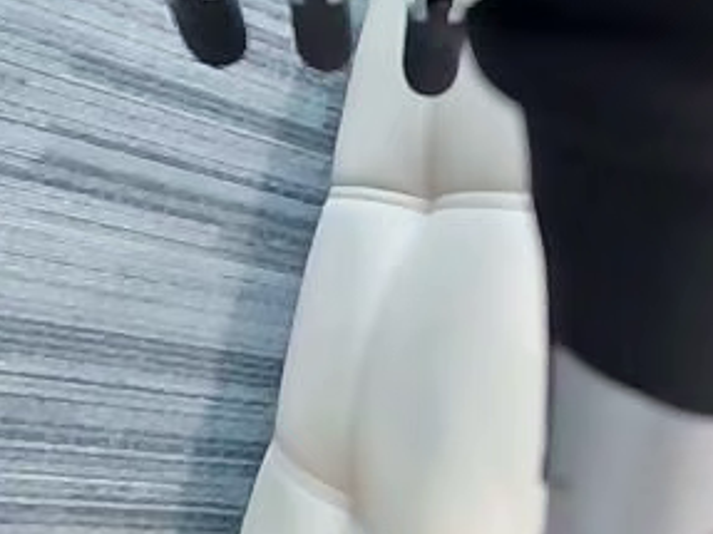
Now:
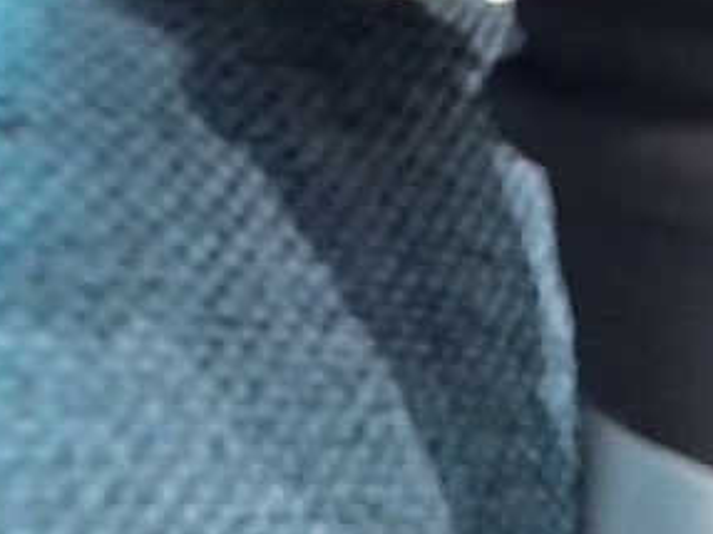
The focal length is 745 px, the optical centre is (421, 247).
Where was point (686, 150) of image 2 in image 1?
moved
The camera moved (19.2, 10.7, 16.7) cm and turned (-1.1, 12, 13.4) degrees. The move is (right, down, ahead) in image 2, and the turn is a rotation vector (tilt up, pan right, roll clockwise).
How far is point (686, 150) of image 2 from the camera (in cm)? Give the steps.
In image 1: it moved, so can't triangulate
Depth by eye ≈ 6.4 cm
